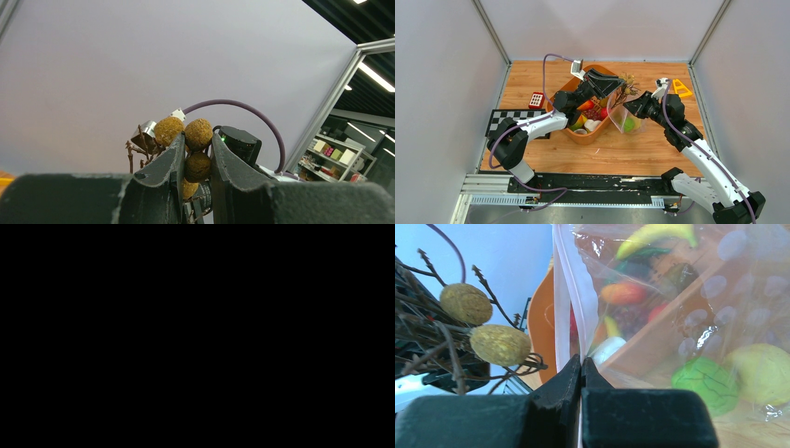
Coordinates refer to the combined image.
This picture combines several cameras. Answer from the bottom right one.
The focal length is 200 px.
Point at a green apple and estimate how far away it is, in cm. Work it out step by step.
Location: (705, 380)
Endpoints: (683, 366), (735, 405)
Size in the image = √((735 − 683)² + (405 − 366)²) = 65 px
Real size ≈ 9.1 cm
Depth = focal length × real size / size in the image = 200 × 9.1 / 65 = 28.0 cm
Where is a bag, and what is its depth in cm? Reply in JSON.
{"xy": [693, 317], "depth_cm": 30.9}
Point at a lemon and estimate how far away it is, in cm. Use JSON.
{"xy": [763, 373], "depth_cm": 27.1}
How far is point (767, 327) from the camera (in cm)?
28.6
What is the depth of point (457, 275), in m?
0.66
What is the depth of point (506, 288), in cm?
76.4
